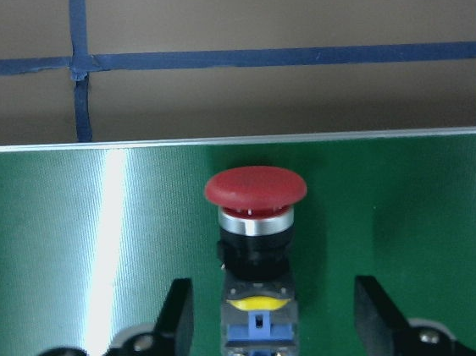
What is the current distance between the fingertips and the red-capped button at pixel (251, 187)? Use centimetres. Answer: Around 4.5 cm
